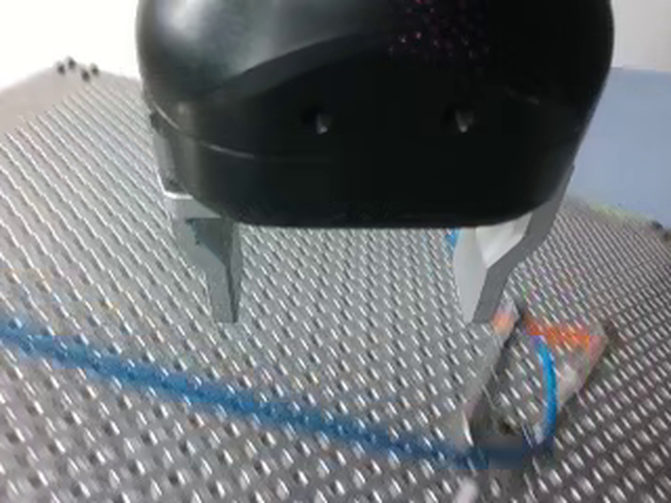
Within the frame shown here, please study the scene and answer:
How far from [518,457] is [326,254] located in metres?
0.232

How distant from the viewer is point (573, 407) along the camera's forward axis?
1.480 feet

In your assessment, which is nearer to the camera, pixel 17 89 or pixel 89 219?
pixel 89 219

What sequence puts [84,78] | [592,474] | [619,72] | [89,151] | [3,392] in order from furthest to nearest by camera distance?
[619,72], [84,78], [89,151], [592,474], [3,392]

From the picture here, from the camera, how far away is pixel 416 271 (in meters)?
0.562

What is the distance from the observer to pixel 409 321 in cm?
49.0

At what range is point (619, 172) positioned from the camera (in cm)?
105.7

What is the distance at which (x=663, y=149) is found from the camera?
107.5 cm

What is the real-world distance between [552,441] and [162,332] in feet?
0.849

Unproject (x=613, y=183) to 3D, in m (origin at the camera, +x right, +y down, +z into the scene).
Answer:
(0.441, -0.108, 1.045)

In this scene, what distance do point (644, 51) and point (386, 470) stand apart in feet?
4.066

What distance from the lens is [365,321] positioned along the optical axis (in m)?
0.473

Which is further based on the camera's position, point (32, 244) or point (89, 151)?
point (89, 151)

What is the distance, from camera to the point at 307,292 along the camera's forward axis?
48.6 cm

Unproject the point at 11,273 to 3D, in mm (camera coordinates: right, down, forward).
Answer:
(-212, 14, 408)

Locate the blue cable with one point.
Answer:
(166, 380)

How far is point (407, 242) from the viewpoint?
611mm

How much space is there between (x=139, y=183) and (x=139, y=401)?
0.893ft
